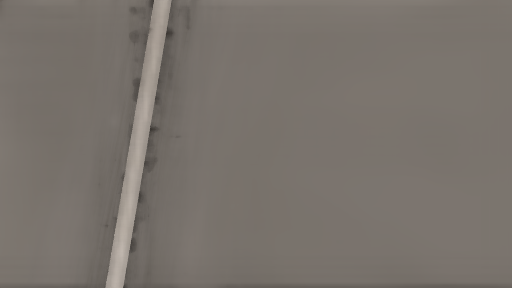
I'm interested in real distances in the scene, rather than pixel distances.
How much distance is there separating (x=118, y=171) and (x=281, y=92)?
33.61 inches

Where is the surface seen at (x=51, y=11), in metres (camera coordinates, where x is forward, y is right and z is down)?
(0.117, -0.068, -0.044)

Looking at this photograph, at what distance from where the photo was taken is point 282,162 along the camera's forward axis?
11.7 centimetres

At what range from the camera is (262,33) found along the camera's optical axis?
163 mm

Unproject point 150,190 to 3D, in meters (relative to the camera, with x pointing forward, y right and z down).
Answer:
(0.823, -0.247, 0.109)

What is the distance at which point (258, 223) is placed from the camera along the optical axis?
0.423ft

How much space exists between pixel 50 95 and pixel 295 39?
9.4 cm

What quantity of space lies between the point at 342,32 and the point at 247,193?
0.08 m

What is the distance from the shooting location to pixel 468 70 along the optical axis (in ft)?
0.18

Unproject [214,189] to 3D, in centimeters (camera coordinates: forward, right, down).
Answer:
(20.5, -2.4, 2.7)

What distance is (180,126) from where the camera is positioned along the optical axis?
43.1 centimetres

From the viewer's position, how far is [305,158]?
0.10 m

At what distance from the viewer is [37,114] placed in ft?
0.40

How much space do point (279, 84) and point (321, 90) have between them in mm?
34

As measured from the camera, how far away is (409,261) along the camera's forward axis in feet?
0.20

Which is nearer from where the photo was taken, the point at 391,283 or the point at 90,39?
the point at 391,283

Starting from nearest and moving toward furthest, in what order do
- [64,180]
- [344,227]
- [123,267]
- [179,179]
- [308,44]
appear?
1. [344,227]
2. [308,44]
3. [64,180]
4. [179,179]
5. [123,267]

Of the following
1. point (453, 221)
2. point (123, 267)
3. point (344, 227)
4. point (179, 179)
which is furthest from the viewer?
point (123, 267)

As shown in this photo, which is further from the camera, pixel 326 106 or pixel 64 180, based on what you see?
pixel 64 180

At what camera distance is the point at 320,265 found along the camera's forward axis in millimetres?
85

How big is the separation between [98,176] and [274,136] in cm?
31.1

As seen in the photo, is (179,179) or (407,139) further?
(179,179)

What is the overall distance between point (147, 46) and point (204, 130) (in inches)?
62.35
